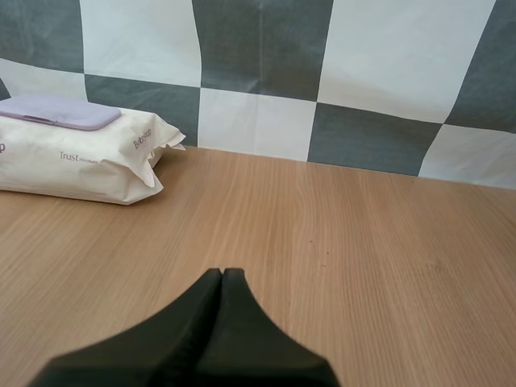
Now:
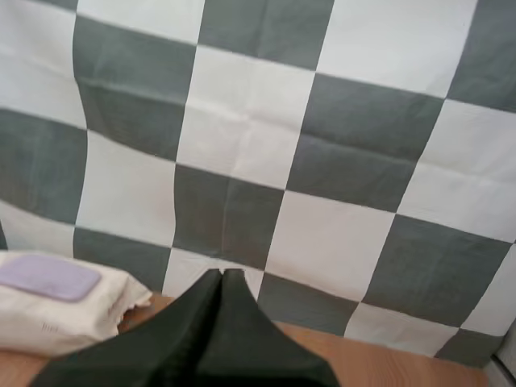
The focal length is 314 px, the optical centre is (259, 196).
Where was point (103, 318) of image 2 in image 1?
[130, 148]
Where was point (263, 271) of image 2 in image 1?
[315, 102]
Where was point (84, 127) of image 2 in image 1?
out of view
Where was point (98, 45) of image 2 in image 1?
out of view
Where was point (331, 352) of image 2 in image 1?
[406, 190]
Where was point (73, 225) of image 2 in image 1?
[82, 72]
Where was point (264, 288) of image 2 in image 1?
[318, 124]
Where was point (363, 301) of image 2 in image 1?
[447, 121]
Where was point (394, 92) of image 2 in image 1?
out of view
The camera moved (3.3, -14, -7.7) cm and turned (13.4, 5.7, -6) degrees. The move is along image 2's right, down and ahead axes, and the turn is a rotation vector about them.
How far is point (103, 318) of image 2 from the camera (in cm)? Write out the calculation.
Same point in image 1: (130, 148)
Lens distortion: small
Without the rotation = (130, 148) rotated by (-13.4, -5.7, 6) degrees = (96, 206)
Shift in y = 206 - 318 = -112 px
Pixels from centre = 206 - 196 = 10 px
Depth = (focal length * move down - pixels from centre * move ahead) / shift = (314 * (-14) - 10 * (-7.7)) / (-112) = (-4396 - (-77)) / (-112) = -4319 / (-112) = 38.6 cm
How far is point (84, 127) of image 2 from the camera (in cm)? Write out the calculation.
Same point in image 1: out of view, so can't triangulate
Depth ~ 44.0 cm
